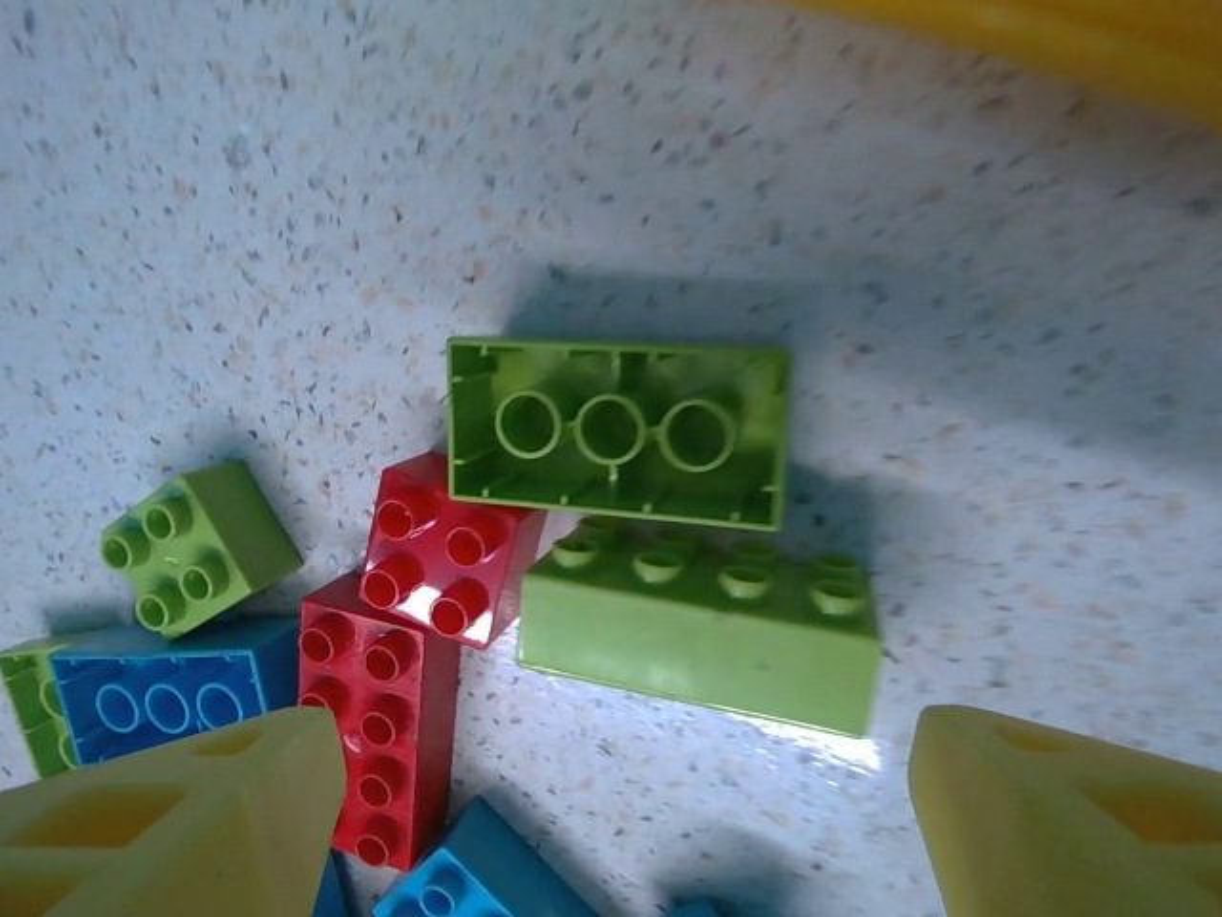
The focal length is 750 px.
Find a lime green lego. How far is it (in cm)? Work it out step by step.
Location: (638, 430)
Endpoints: (614, 515), (620, 345)
Apparent span = sqrt((620 - 614)^2 + (515 - 345)^2) = 170 px
Physical span ≈ 3.1 cm
Distance = focal length * physical span / apparent span = 750 * 3.1 / 170 = 13.7 cm
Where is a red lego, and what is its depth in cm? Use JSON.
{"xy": [384, 673], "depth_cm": 16.3}
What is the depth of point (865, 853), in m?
0.165
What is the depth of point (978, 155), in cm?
13.2
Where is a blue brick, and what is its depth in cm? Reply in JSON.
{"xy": [138, 692], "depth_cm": 18.5}
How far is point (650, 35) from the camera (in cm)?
14.2
